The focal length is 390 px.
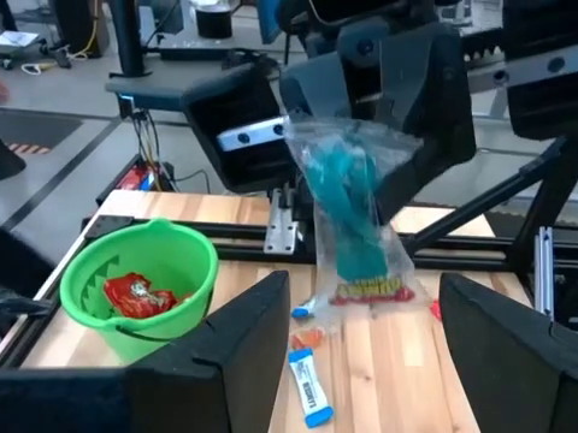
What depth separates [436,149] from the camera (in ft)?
0.51

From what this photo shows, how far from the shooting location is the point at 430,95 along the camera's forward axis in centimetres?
14.5

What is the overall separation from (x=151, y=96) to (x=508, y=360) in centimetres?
93.7

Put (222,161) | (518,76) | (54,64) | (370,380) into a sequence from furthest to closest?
(54,64)
(370,380)
(222,161)
(518,76)

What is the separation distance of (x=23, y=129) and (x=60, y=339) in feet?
9.24

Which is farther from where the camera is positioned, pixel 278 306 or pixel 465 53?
pixel 465 53

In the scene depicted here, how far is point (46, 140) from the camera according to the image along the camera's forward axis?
8.920 feet

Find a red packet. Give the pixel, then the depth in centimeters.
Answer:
(133, 292), 52.4 centimeters

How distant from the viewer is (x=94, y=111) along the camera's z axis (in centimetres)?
309.3

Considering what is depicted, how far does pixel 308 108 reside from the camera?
0.518 ft

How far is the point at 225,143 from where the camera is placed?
0.20 meters

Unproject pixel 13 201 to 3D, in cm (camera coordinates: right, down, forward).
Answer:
(-143.4, -7.8, 219.8)

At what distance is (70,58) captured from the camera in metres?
3.92

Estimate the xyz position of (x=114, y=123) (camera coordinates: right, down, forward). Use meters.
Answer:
(-1.239, -0.671, 2.947)

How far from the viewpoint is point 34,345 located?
0.54 meters

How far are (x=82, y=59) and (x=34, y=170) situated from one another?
2.05 metres

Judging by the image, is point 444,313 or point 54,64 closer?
point 444,313

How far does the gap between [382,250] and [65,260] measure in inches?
25.62
